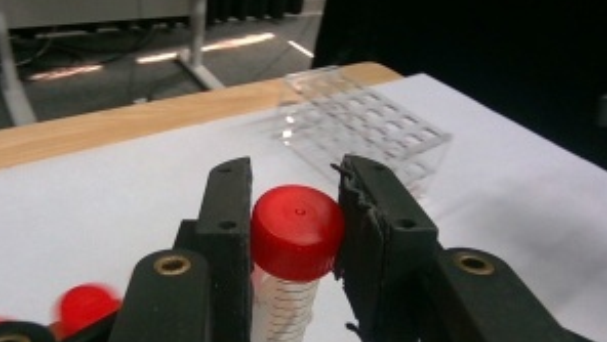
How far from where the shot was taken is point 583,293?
0.398 meters

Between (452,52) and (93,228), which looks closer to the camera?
(93,228)

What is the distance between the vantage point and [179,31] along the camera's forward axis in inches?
89.32

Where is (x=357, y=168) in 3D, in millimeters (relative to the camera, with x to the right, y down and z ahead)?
(11, 0, 94)

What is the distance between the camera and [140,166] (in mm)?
410

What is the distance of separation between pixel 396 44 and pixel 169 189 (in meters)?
1.306

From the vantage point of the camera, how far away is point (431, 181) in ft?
1.483

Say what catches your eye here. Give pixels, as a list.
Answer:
- clear tube [296, 236]

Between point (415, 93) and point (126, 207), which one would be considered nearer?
point (126, 207)

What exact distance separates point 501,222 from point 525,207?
4.7 cm

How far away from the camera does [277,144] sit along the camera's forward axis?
486 mm

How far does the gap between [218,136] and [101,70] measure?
1.563 meters

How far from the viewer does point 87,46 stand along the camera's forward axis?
1945 millimetres

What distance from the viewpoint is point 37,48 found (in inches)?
71.26

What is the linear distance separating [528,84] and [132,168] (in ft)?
3.405

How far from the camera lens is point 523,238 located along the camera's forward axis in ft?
1.454

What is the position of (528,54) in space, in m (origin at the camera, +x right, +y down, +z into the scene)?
(0.532, -0.279, 1.134)

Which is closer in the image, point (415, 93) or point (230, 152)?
point (230, 152)
